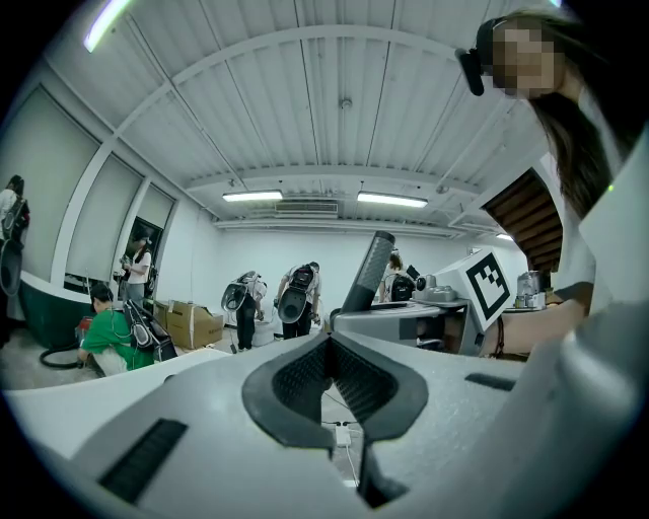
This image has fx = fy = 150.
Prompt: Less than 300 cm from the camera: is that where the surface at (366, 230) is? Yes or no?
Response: No

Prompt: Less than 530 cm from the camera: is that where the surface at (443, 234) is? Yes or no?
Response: Yes

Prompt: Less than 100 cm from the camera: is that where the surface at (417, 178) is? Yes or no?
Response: No

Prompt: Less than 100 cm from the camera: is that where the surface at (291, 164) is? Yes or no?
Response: No

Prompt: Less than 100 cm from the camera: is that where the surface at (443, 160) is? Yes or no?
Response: No

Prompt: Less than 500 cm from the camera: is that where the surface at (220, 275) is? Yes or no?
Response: Yes

